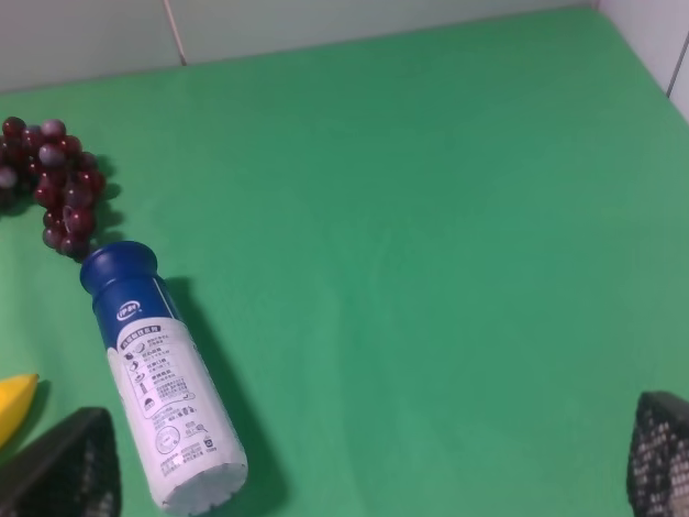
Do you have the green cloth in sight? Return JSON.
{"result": true}
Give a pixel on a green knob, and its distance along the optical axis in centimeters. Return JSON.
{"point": null, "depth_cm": null}
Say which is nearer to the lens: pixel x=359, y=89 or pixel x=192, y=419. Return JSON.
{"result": "pixel x=192, y=419"}
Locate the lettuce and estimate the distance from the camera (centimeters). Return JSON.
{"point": null, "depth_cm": null}
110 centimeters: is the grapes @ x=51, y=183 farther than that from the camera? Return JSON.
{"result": false}
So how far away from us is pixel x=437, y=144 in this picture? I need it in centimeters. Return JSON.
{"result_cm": 53.0}
